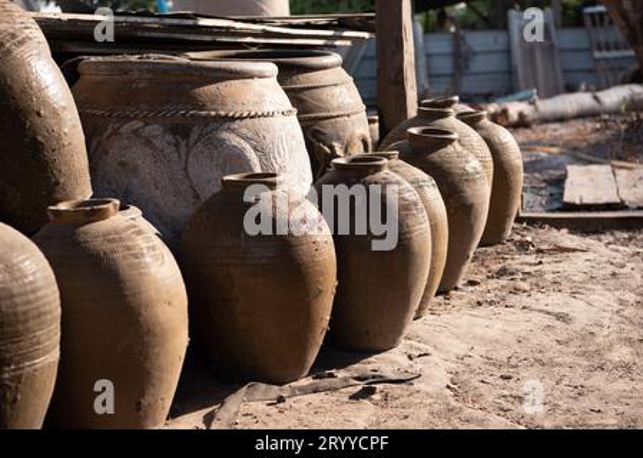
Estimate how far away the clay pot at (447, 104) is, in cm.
659.0
